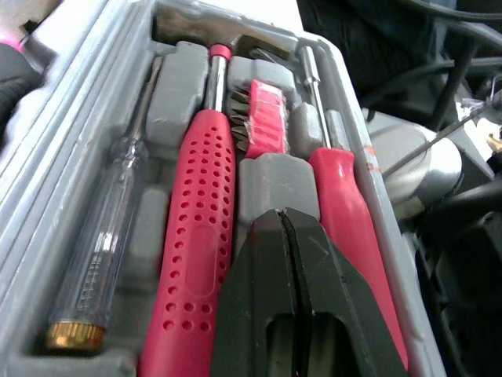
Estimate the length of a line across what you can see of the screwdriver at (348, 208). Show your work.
Actual span ≈ 1.8 cm
Opposite edges: (321, 216), (366, 204)
Span in the image = √((366 − 321)² + (216 − 204)²) = 47 px
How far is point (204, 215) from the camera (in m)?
0.095
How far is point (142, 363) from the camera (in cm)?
7.3
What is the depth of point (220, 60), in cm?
14.7
